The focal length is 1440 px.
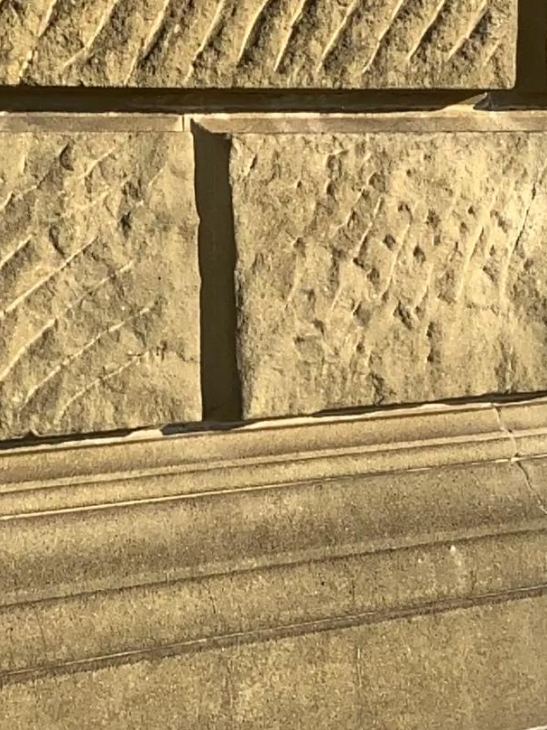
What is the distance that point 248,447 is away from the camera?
2.29 meters

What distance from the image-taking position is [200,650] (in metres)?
2.11

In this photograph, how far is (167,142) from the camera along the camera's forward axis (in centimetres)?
209

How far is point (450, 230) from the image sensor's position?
2389 mm

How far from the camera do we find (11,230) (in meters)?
1.99

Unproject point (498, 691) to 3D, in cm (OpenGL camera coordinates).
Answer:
(36, -52, -238)

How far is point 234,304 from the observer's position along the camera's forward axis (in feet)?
7.22

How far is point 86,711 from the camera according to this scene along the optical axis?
6.61ft

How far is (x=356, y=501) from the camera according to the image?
7.67ft

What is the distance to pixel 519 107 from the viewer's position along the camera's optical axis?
96.9 inches
